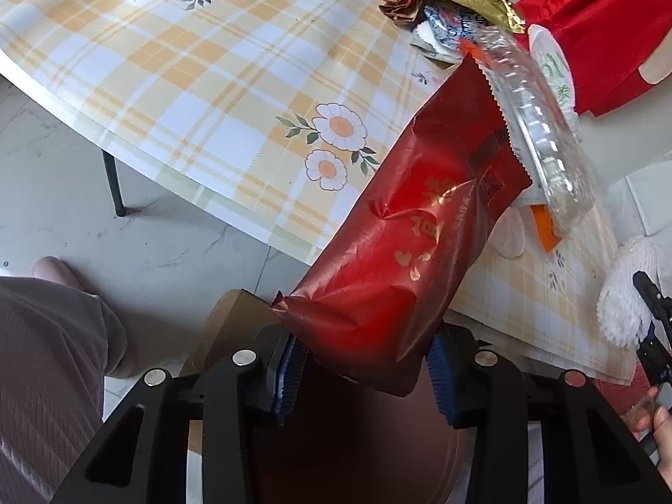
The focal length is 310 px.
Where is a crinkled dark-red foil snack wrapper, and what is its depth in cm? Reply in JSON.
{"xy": [406, 248], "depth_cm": 8.6}
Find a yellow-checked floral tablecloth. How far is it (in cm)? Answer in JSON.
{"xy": [174, 51], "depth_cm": 14.3}
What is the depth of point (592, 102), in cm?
54.1
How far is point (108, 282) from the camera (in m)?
0.427
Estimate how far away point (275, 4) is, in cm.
21.1
